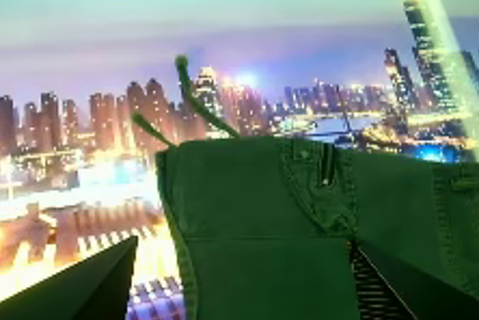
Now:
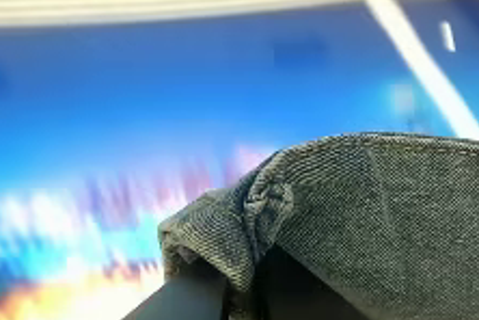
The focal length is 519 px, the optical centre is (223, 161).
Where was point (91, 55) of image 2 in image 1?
out of view
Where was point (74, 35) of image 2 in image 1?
out of view
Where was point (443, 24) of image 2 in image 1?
out of view
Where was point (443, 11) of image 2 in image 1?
out of view
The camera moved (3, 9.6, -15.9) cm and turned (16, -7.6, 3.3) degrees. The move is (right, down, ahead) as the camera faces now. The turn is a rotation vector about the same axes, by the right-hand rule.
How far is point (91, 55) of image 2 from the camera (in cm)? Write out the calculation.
Match in image 1: out of view, so can't triangulate
Depth ≈ 80.7 cm
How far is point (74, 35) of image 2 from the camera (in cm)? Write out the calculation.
Match in image 1: out of view, so can't triangulate
Depth ≈ 83.2 cm
